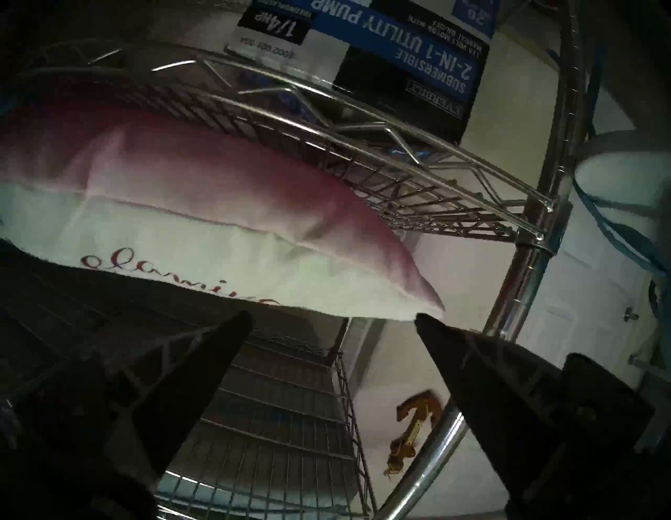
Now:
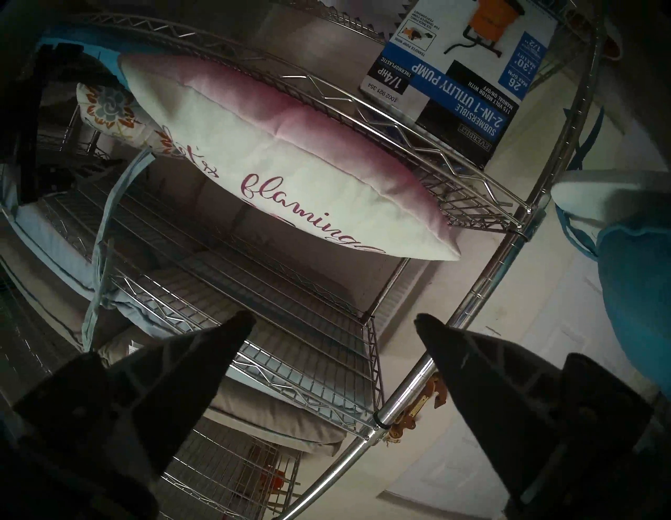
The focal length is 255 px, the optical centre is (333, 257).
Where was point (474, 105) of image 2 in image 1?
[424, 49]
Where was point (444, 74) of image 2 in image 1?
[366, 7]
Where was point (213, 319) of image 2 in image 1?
hidden
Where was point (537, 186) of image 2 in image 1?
[548, 162]
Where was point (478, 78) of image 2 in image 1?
[421, 10]
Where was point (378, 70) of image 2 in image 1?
[255, 16]
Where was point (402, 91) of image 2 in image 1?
[300, 40]
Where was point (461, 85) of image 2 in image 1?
[397, 21]
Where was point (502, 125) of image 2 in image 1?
[473, 75]
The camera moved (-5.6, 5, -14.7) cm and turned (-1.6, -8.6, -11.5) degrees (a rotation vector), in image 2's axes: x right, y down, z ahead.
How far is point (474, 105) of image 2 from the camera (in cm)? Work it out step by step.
Match in image 1: (424, 49)
Lens distortion: too large to triangulate
Estimated depth ≈ 30.8 cm
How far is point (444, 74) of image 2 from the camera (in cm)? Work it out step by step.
Match in image 1: (366, 7)
Lens distortion: too large to triangulate
Estimated depth ≈ 30.4 cm
